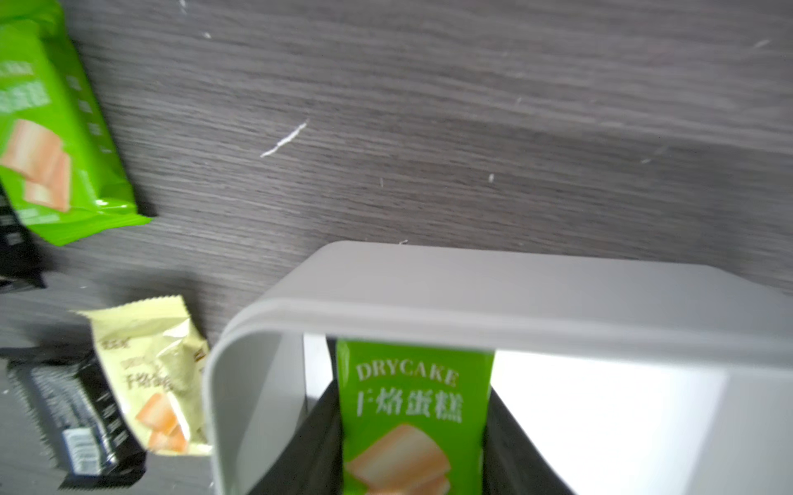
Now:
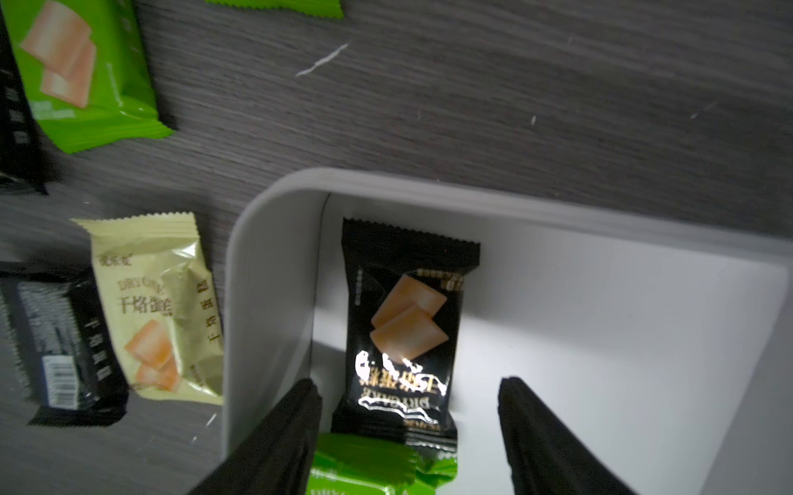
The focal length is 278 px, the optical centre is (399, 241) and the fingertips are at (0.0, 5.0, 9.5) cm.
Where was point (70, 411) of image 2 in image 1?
[95, 476]
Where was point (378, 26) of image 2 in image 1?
[333, 104]
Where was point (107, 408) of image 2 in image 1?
[128, 469]
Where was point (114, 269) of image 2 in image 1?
[115, 352]
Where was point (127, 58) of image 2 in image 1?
[100, 161]
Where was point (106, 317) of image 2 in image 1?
[115, 392]
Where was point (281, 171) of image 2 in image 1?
[258, 246]
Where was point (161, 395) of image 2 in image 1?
[174, 453]
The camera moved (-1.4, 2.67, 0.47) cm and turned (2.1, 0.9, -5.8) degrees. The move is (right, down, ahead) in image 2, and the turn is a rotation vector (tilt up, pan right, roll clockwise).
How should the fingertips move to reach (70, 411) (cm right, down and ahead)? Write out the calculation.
Same point in image 1: (95, 476)
Lens distortion: small, but non-square pixels can throw off triangulation
Depth ≈ 13.2 cm
Right of the camera ≈ -15.7 cm
Down from the camera ≈ 7.6 cm
Offset = (right, down, depth) − fingertips = (-15.7, 7.6, 13.2) − (0.0, 5.0, 9.5) = (-15.7, 2.6, 3.7) cm
Is that point where the fingertips would close? no
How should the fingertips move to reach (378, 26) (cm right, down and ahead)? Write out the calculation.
Same point in image 1: (333, 104)
Lens distortion: small
Without the rotation = (333, 104) rotated by (-2.1, -0.9, 5.8) degrees = (343, 110)
Parallax in y = 110 − 26 = 84 px
Pixels from centre = 110 − 241 = -131 px
Depth = (focal length × move down − pixels from centre × move ahead) / parallax = (278 × 2.67 − (-131) × 0.47) / 84 = (742.26 − (-61.57)) / 84 = 803.83 / 84 = 9.6 cm
Right of the camera ≈ -0.7 cm
Down from the camera ≈ -7.0 cm
Offset = (right, down, depth) − fingertips = (-0.7, -7.0, 9.6) − (0.0, 5.0, 9.5) = (-0.7, -12.0, 0.1) cm
Is that point where the fingertips would close? no
